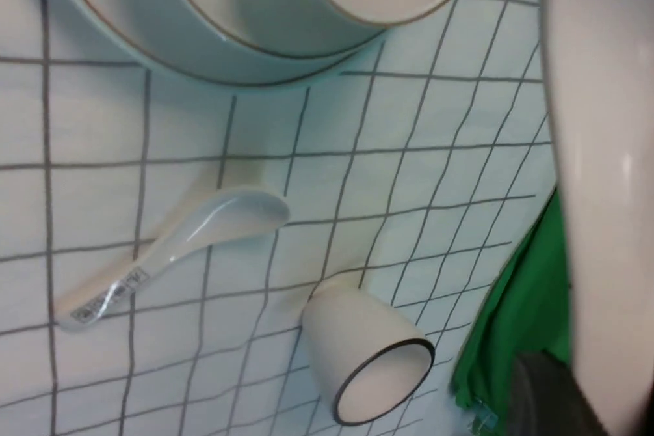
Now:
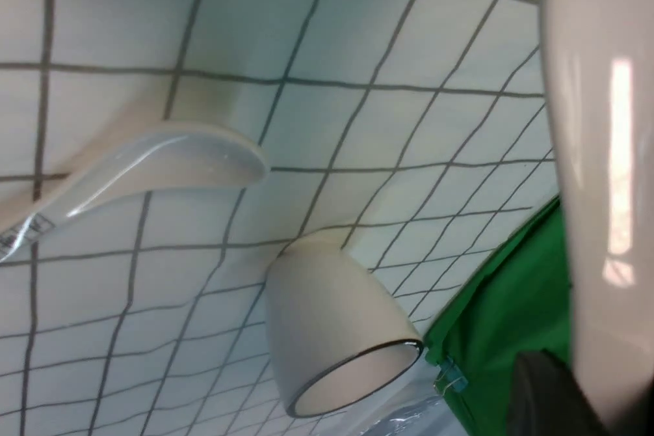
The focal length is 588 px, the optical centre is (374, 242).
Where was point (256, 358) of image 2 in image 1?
[303, 406]
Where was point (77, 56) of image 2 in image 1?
[162, 152]
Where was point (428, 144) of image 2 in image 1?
[408, 193]
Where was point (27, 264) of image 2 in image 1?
[127, 314]
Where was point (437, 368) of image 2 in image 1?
[471, 415]
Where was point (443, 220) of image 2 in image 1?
[438, 259]
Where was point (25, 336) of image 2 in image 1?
[124, 379]
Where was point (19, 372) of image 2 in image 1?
[118, 419]
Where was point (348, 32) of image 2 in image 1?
[331, 116]
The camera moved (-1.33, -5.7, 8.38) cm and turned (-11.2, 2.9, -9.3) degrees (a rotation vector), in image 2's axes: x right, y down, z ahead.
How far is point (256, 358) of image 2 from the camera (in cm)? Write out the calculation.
Same point in image 1: (303, 406)
Lens distortion: small
Without the rotation = (303, 406) rotated by (11.2, -2.9, 9.3) degrees = (260, 273)
Shift in y = 273 - 358 = -85 px
Pixels from centre = 273 - 242 = 31 px
Depth = (focal length × move down - pixels from centre × move ahead) / shift = (588 × (-5.7) - 31 × 8.38) / (-85) = (-3351.6 - 259.78) / (-85) = -3611.38 / (-85) = 42.5 cm
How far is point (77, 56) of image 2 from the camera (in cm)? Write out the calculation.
Same point in image 1: (162, 152)
Lens distortion: small
Without the rotation = (162, 152) rotated by (11.2, -2.9, 9.3) degrees = (143, -13)
Shift in y = -13 - 56 = -69 px
Pixels from centre = -13 - 242 = -255 px
Depth = (focal length × move down - pixels from centre × move ahead) / shift = (588 × (-5.7) - (-255) × 8.38) / (-69) = (-3351.6 - (-2136.9)) / (-69) = -1214.7 / (-69) = 17.6 cm
